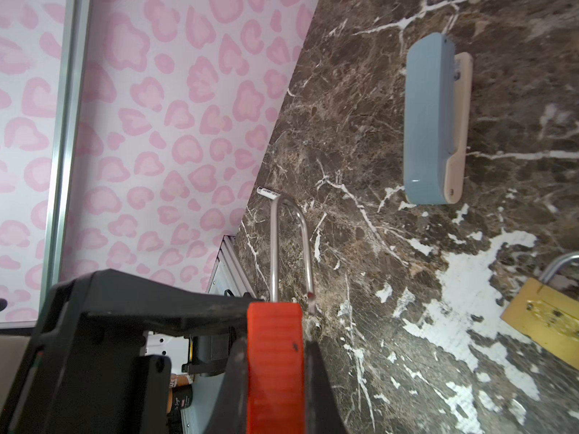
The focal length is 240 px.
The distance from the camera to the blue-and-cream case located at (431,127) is 0.23 m.
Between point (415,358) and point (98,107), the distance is 0.65 m.
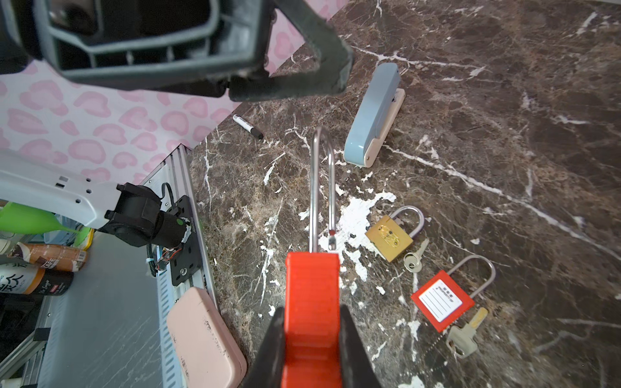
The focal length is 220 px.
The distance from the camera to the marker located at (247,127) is 0.53 m.
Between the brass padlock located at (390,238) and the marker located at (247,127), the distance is 0.41 m.
